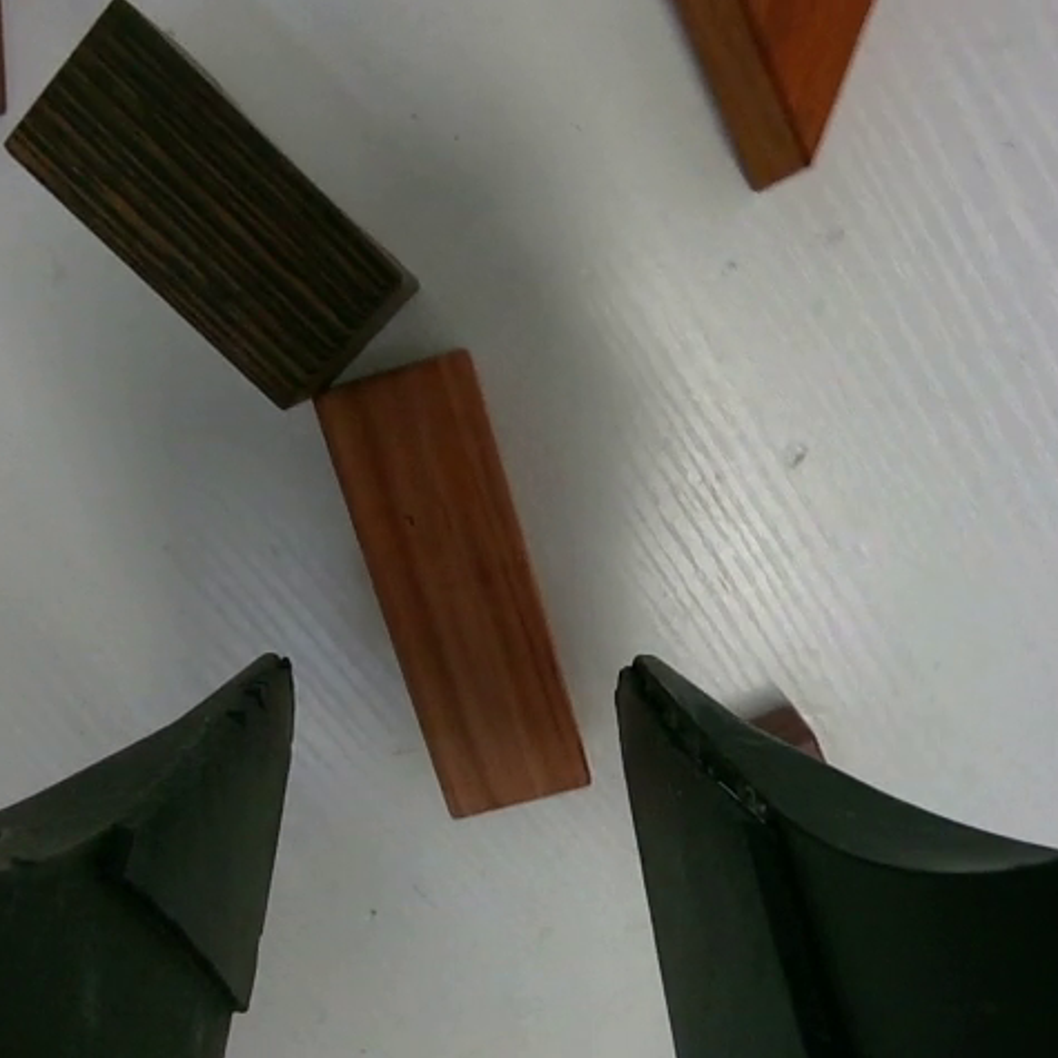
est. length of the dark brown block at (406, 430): 8.7 cm
